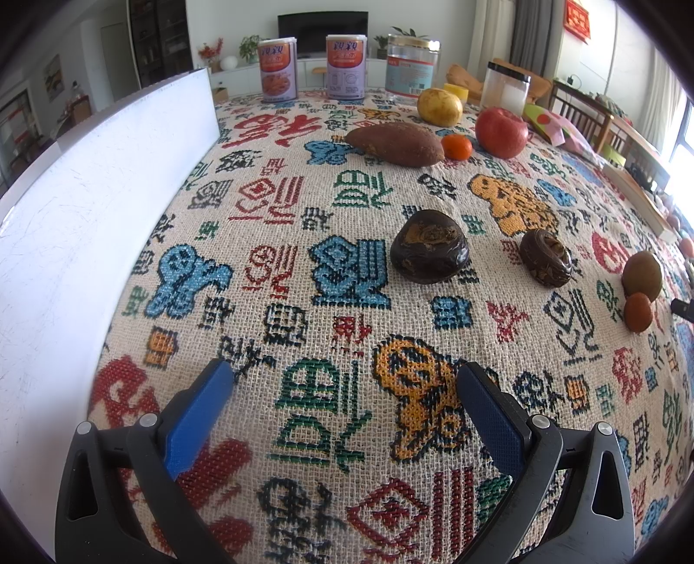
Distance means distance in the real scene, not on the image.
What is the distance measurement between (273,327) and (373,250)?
7.2cm

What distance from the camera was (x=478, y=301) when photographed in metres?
0.134

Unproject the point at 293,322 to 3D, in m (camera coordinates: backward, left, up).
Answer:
(-0.127, 0.024, -0.017)

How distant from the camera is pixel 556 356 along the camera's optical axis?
112 mm

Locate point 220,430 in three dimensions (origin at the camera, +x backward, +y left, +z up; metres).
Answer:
(-0.094, 0.053, -0.061)

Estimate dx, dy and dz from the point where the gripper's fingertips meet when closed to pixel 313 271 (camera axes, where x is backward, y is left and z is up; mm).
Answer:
(-15, 16, 43)

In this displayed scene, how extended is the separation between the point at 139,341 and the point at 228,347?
0.196 ft

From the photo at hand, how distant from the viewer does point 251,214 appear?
176 mm

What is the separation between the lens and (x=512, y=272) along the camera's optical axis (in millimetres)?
148

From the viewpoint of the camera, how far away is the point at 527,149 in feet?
0.962

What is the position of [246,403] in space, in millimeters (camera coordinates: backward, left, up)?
(-103, 42, -50)

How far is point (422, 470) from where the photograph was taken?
0.283ft

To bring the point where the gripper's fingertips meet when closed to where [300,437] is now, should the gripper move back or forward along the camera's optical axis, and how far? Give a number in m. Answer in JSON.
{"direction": "back", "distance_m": 0.035}

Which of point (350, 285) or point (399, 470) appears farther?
point (350, 285)

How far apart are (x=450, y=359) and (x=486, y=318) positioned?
0.109 ft

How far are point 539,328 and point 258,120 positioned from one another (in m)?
0.393

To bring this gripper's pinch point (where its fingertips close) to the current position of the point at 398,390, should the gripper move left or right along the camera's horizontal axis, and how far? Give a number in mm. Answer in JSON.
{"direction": "right", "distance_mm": 24}

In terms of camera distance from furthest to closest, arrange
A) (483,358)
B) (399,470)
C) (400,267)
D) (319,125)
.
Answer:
(319,125) > (400,267) > (483,358) > (399,470)

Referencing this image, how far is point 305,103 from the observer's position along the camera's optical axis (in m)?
0.344

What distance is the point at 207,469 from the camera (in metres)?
0.083

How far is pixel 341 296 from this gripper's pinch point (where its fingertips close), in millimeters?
31

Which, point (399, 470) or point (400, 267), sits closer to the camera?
point (399, 470)

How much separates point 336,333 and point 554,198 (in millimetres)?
276

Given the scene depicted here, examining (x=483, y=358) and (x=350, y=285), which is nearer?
(x=483, y=358)

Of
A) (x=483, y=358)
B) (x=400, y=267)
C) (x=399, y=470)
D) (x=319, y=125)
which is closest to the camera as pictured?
(x=399, y=470)

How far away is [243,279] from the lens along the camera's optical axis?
0.142 meters

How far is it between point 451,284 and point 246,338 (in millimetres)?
112
